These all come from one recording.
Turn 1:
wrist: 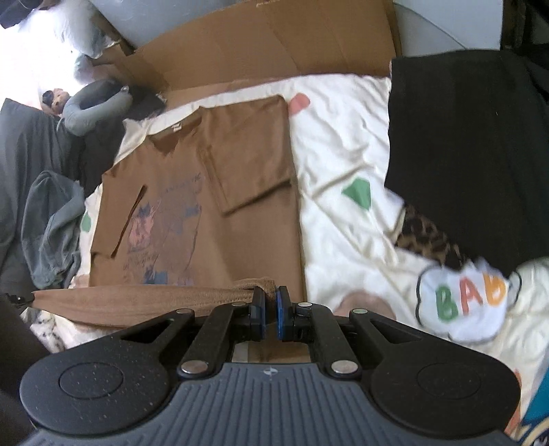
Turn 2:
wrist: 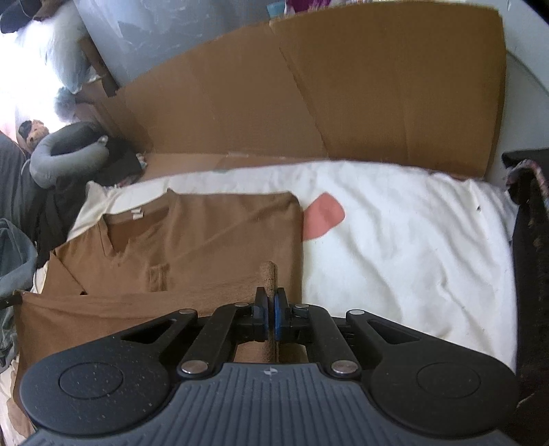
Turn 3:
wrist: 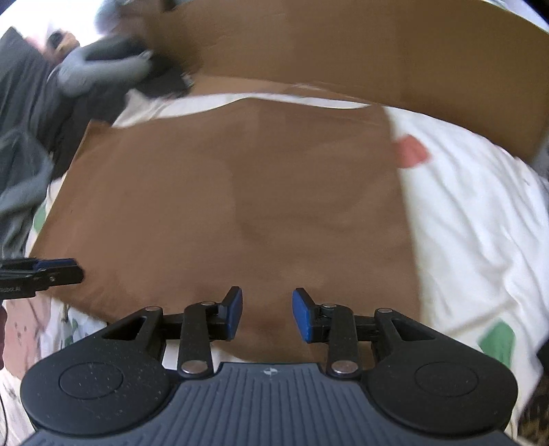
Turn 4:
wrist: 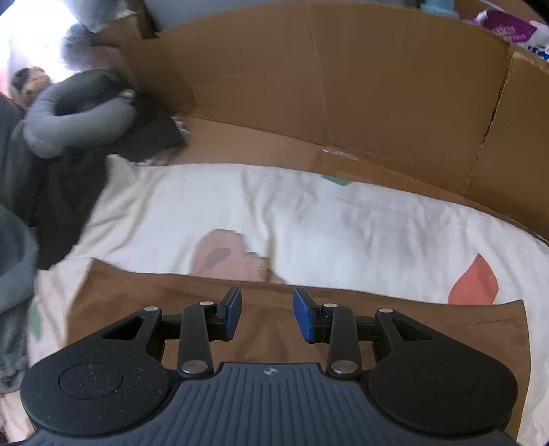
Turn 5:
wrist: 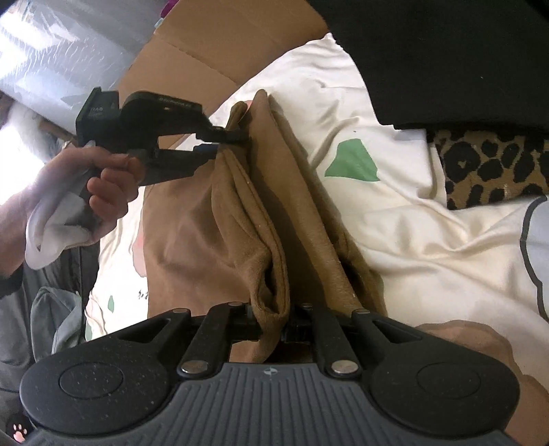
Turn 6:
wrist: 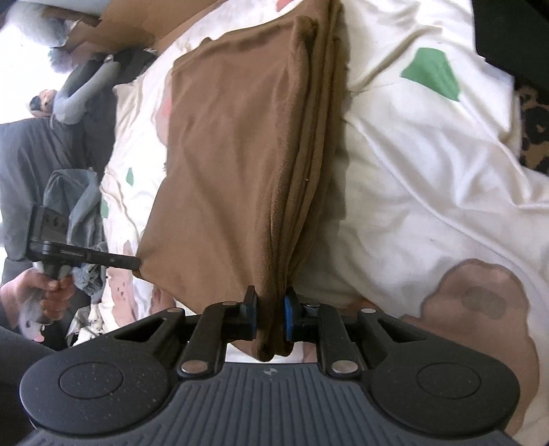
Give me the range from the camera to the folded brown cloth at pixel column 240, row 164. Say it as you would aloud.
Twenty centimetres
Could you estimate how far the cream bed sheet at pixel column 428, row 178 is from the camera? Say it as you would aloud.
Fourteen centimetres
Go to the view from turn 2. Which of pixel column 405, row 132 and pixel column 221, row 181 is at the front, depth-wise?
Pixel column 405, row 132
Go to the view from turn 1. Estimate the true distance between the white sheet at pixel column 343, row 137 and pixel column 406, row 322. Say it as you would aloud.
Thirty centimetres
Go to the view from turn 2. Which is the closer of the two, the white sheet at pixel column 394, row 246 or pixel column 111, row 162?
The white sheet at pixel column 394, row 246
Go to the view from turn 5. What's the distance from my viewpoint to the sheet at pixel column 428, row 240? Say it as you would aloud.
Thirteen centimetres
